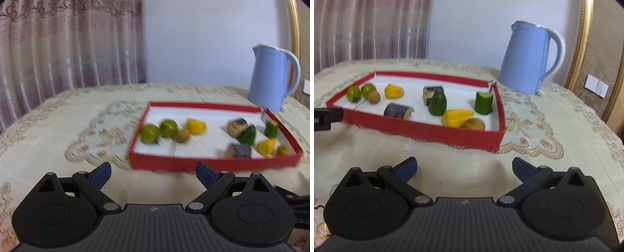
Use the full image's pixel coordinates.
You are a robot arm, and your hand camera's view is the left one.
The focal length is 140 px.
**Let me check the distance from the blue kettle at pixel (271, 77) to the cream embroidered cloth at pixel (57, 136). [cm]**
~66.6 centimetres.

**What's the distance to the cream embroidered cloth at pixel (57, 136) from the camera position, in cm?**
~29.3 centimetres.

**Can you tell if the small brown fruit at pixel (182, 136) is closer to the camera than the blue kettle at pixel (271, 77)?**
Yes.

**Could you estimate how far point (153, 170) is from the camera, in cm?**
~20.1 centimetres.

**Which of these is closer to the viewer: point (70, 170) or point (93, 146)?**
Point (70, 170).

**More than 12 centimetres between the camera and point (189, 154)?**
Yes.

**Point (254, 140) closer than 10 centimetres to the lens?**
No.

